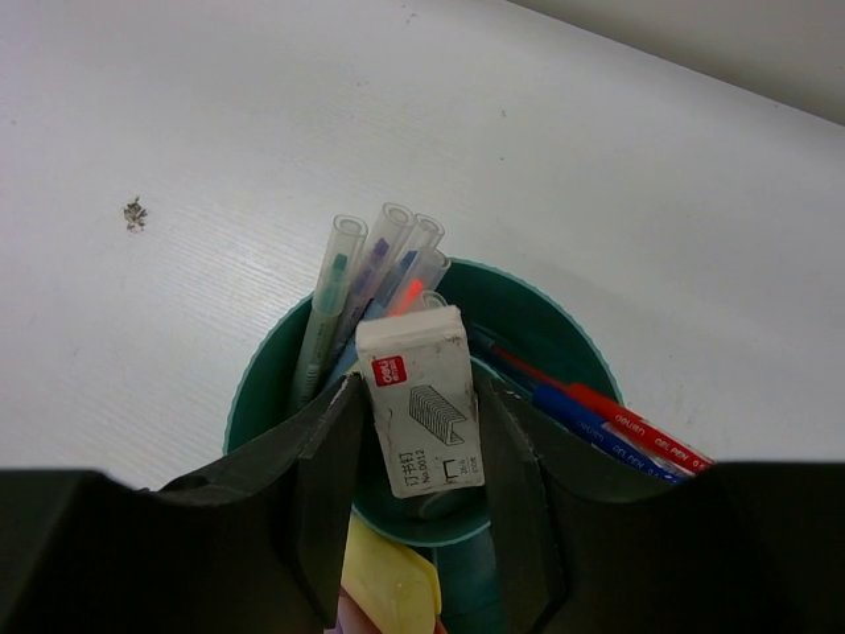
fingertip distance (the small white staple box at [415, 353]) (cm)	1.8
